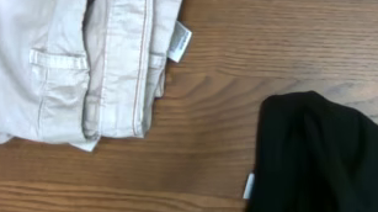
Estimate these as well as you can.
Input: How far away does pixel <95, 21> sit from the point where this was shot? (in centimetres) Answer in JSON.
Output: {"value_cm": 36.2}
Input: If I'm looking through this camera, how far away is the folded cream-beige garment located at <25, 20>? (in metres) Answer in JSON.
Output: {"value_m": 0.390}
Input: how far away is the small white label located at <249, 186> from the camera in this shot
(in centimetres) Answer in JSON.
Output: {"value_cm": 39.9}
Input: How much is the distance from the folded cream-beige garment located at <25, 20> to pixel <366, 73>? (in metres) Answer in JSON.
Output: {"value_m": 0.329}
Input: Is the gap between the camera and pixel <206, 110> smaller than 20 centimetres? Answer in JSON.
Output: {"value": false}
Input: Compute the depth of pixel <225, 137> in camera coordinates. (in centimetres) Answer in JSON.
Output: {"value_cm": 40.9}
